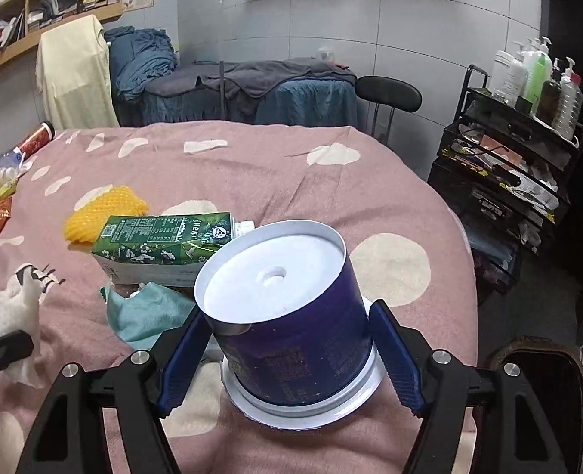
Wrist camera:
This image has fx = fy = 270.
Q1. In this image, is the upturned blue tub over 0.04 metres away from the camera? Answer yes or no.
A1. Yes.

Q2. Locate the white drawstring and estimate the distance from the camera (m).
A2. White drawstring not found.

